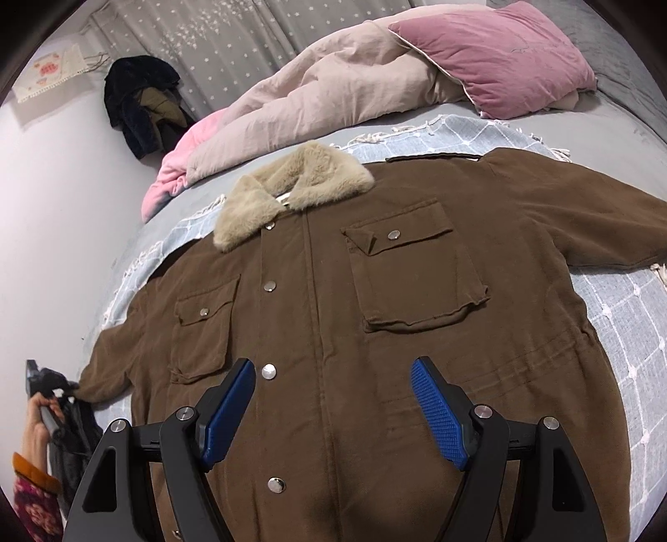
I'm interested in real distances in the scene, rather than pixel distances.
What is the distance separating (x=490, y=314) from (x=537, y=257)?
74mm

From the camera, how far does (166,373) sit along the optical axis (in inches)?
9.99

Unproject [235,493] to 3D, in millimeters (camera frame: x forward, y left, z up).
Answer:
(149, 81, -172)

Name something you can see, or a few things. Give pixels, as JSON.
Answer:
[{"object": "checked blanket", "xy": [617, 317]}]

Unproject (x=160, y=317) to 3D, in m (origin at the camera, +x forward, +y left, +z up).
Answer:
(0.304, 0.246, -0.045)

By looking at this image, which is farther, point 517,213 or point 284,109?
point 284,109

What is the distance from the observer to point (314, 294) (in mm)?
237

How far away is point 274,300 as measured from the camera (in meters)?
0.251

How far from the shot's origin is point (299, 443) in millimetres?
162

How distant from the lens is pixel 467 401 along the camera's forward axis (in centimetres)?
7.5

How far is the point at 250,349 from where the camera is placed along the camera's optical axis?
0.747ft

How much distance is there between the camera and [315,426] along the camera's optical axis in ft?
0.546

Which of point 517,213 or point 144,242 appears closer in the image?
point 517,213

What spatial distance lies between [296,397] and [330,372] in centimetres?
3.4

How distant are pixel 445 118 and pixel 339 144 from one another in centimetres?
22.7

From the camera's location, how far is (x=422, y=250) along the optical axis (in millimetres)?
222

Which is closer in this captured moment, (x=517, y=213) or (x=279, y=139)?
(x=517, y=213)

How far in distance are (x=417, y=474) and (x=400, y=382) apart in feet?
0.223
